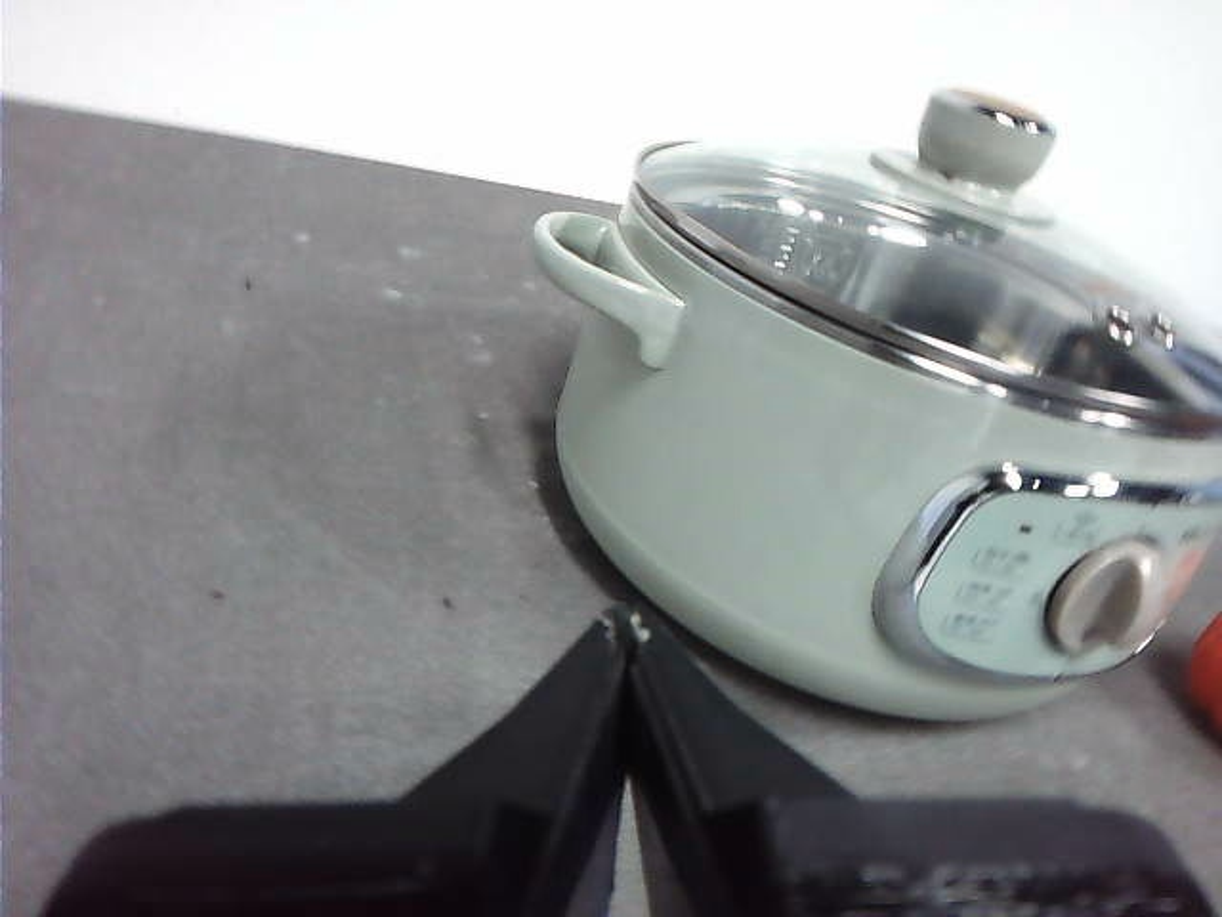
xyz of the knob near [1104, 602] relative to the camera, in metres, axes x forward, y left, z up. (0.254, -0.140, -0.042)
